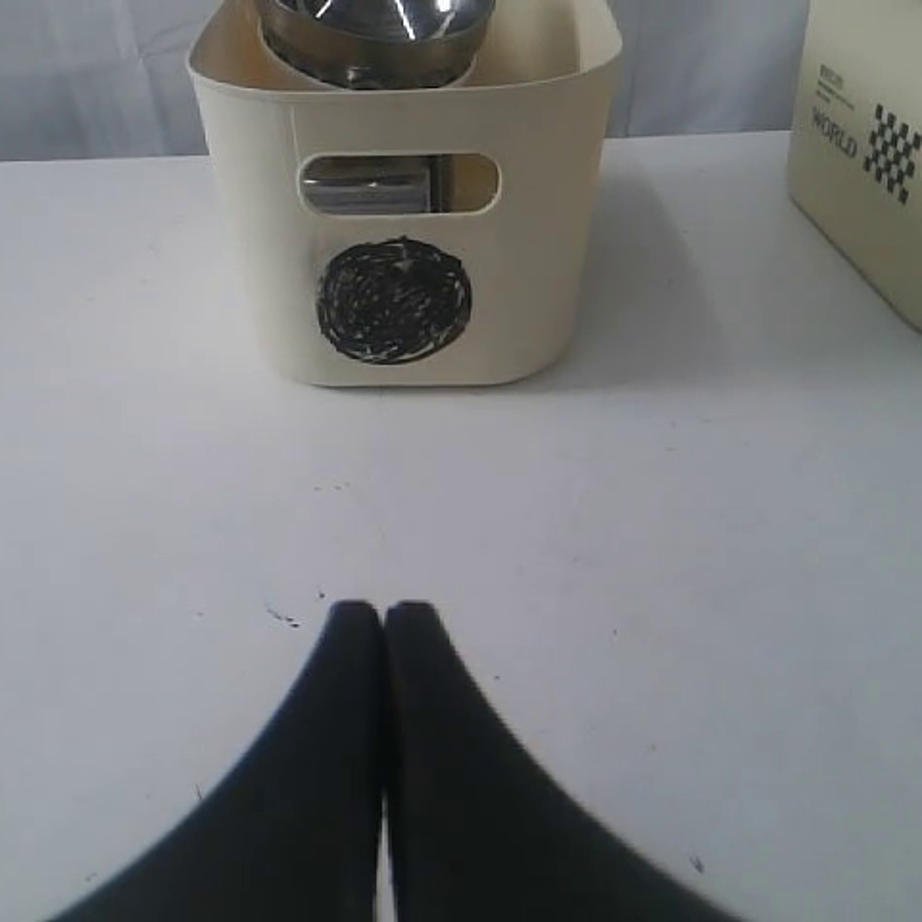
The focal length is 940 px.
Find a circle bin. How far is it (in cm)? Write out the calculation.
Pixel: (442, 283)
Opposite edges: (221, 193), (594, 193)
Span in pixels = 594 - 221 = 373 px
True span ≈ 15.5 cm
Depth = focal length · true span / span in pixels = 940 · 15.5 / 373 = 39.1 cm
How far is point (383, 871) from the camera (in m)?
0.098
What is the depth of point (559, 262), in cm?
40.7
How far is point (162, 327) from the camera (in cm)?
50.2
